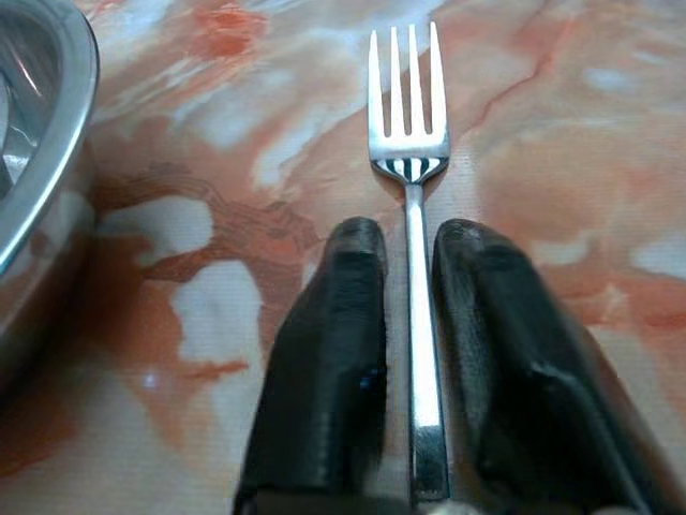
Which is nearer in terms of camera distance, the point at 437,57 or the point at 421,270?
the point at 421,270

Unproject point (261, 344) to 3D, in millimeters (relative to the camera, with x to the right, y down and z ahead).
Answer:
(-18, 21, 98)

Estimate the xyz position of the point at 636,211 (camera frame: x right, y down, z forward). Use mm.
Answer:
(74, -11, 105)

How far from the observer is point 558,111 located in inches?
5.11

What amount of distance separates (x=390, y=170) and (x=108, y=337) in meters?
0.081

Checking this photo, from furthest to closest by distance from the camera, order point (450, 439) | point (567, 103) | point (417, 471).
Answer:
point (567, 103) → point (450, 439) → point (417, 471)

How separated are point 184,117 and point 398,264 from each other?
9.4 centimetres

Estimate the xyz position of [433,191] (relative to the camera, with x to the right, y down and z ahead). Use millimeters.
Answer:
(24, -17, 111)

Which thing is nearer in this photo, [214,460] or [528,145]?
[214,460]

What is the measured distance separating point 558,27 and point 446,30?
39 millimetres

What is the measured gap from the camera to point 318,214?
10.7 cm

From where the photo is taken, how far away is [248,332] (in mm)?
99

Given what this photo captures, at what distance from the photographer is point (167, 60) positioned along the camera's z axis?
0.169m

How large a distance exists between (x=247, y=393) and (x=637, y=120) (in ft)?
0.428

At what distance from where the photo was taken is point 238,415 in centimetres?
8.8

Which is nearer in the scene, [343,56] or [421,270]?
[421,270]

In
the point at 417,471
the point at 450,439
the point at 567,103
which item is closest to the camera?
the point at 417,471

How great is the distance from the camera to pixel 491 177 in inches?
4.72

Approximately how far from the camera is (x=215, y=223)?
0.386ft

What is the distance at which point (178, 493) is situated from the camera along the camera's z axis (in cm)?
8.0

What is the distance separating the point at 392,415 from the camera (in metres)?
0.083

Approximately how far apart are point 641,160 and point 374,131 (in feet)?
0.239

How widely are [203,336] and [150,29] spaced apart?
15.2 cm
